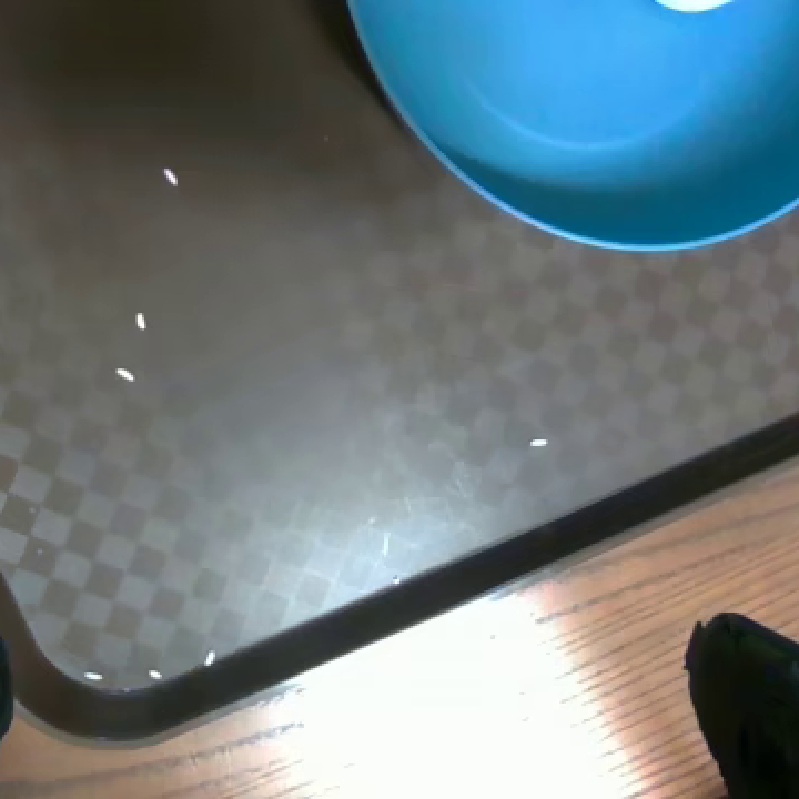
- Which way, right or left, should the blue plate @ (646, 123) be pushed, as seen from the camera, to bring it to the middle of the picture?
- left
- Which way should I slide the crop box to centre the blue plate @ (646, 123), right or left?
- right
